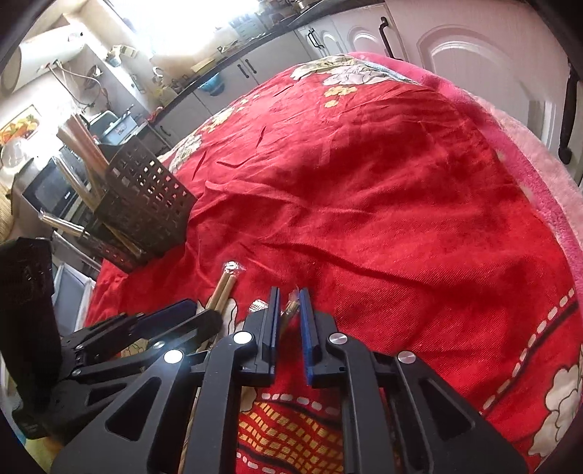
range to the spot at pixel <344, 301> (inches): 4.1
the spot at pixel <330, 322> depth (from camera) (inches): 3.6
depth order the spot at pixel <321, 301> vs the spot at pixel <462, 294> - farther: spot at pixel <321, 301>
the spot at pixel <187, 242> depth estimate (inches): 8.3
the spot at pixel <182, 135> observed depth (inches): 57.5
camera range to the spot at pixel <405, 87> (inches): 5.9
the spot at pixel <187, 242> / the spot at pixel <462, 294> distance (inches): 8.9
